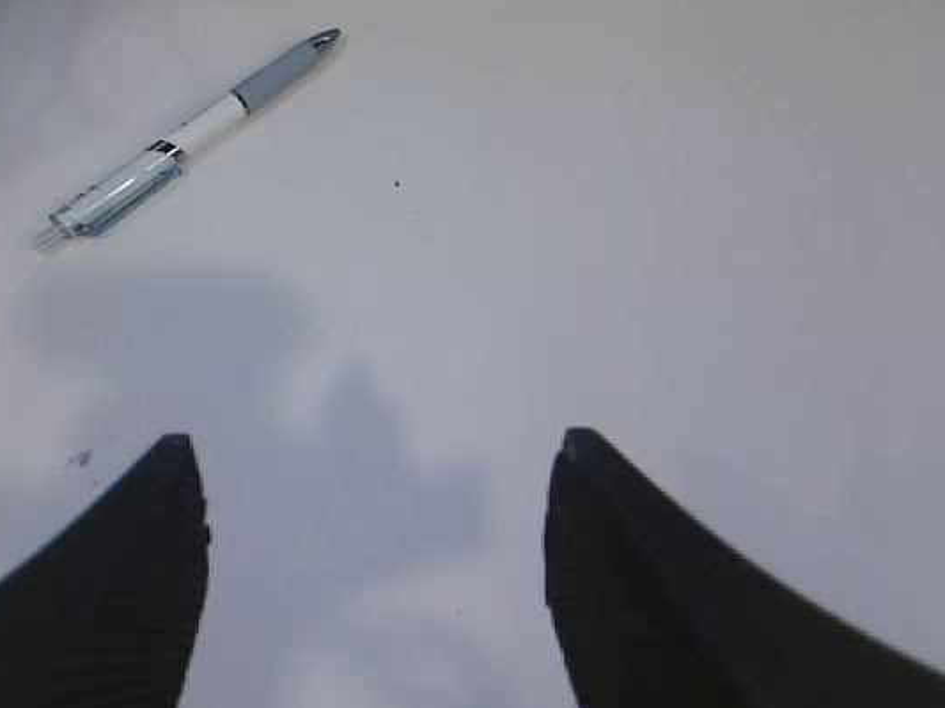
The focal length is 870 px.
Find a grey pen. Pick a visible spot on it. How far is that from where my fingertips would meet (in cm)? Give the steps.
Where the fingertips would meet: at (371, 455), depth ≈ 12.1 cm
Grey pen: at (116, 196), depth ≈ 31.8 cm
Forward = object depth - fingertip depth = 31.8 - 12.1 = 19.7 cm
Right of the fingertips ≈ -9.5 cm
Down from the fingertips ≈ -5.3 cm
Total distance = √(forward² + right² + down²) = √(19.7² + (-9.5)² + (-5.3)²) = 22.5 cm
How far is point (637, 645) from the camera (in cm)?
8.7
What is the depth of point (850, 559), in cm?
29.8
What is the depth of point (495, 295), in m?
0.326
